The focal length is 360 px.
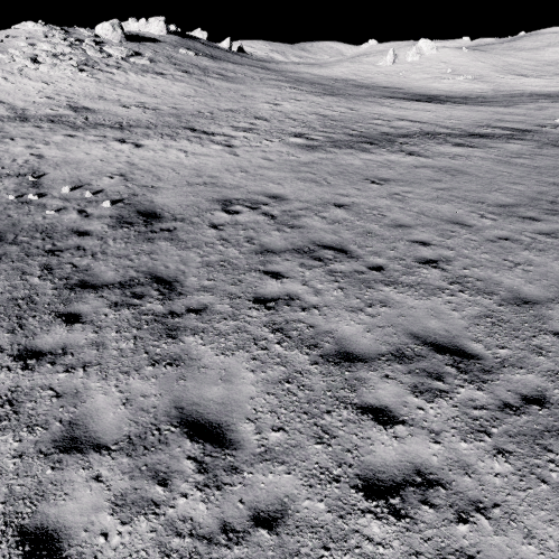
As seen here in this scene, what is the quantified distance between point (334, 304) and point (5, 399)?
5552 millimetres

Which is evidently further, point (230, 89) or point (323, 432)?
point (230, 89)

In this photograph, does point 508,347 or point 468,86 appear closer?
point 508,347

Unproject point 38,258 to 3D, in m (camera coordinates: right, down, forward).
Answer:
(-5.83, -0.49, 9.00)

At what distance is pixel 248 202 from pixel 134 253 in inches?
175

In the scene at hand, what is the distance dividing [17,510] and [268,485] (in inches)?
109

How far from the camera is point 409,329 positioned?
6.40 m

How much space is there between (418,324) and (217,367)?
3706mm

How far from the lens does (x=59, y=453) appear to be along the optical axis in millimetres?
4524

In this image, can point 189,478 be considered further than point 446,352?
No

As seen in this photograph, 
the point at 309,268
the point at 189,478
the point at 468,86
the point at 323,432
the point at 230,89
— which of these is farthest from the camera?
the point at 468,86

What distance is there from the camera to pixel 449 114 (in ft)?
91.7

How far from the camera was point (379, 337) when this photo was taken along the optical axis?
6237 millimetres

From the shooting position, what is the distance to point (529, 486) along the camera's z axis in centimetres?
394

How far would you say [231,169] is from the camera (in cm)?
1557

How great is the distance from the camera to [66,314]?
702 centimetres

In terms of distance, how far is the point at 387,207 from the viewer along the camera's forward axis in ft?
37.9

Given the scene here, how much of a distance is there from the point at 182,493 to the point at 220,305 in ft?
12.1

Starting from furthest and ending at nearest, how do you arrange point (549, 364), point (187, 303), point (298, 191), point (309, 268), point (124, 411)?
1. point (298, 191)
2. point (309, 268)
3. point (187, 303)
4. point (549, 364)
5. point (124, 411)

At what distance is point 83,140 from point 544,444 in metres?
22.7

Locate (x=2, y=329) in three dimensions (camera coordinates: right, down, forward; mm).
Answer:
(-4991, 931, 6652)

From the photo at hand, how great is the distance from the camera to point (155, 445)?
458cm

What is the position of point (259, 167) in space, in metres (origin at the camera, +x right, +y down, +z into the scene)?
(-0.84, -4.79, 15.80)
